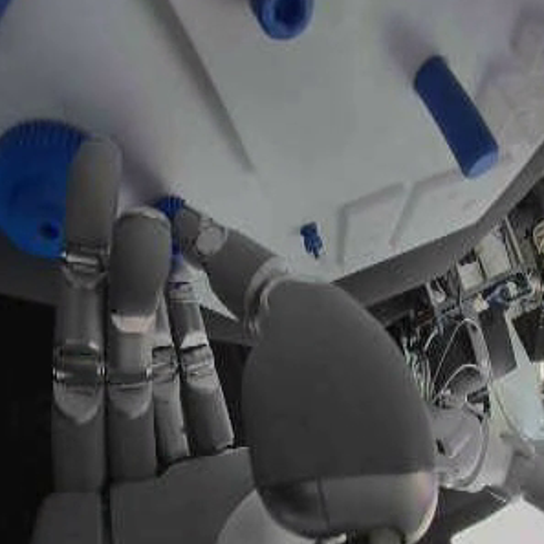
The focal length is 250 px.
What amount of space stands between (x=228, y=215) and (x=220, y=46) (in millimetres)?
93

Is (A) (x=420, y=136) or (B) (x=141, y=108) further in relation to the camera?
(A) (x=420, y=136)

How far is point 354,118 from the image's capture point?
9.9 centimetres

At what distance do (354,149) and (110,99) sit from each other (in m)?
0.11

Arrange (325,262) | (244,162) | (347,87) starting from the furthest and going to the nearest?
(325,262)
(244,162)
(347,87)

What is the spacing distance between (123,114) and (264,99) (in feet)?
0.17

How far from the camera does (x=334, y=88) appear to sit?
83 millimetres

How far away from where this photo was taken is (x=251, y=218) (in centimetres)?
16.0

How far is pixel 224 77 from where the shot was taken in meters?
0.07

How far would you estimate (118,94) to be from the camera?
2.64 inches

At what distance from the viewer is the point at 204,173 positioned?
11.4 centimetres

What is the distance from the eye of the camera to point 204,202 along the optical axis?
0.430ft

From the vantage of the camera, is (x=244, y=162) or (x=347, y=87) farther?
(x=244, y=162)

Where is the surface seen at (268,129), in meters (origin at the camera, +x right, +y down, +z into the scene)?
(0.000, -0.046, 0.094)

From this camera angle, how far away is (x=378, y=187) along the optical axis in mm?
167

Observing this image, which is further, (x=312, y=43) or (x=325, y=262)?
(x=325, y=262)

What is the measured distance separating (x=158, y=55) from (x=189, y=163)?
1.81 inches

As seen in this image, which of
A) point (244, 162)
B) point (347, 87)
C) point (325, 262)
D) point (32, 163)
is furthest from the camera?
point (325, 262)

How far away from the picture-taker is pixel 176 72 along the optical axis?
71 millimetres

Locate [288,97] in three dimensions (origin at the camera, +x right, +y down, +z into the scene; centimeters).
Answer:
(0.7, -5.1, 8.3)

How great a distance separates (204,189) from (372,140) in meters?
0.09

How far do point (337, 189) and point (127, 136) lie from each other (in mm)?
124

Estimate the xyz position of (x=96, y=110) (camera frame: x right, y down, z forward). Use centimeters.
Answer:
(-6.0, -4.9, 6.7)
